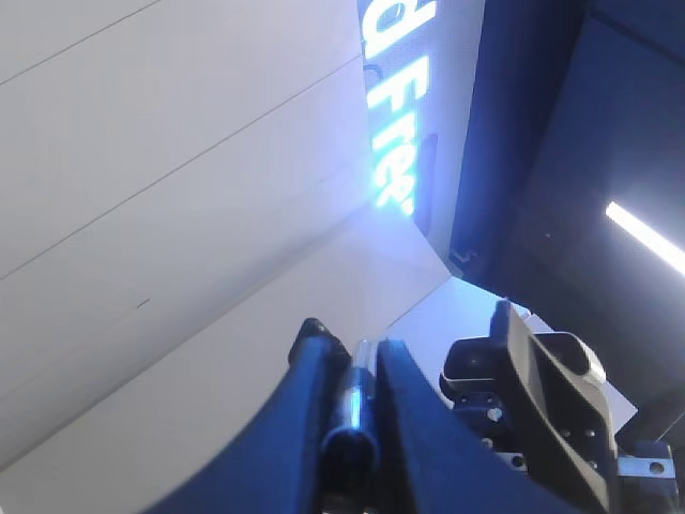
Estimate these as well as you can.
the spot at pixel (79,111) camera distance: 3 feet.
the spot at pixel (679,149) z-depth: 5 feet.
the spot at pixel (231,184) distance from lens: 5 feet.
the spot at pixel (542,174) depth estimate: 6 feet.
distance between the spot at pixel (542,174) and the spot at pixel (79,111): 5 feet.
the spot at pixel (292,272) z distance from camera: 6 feet.
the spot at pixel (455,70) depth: 5 feet.
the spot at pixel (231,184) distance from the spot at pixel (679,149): 4 feet.
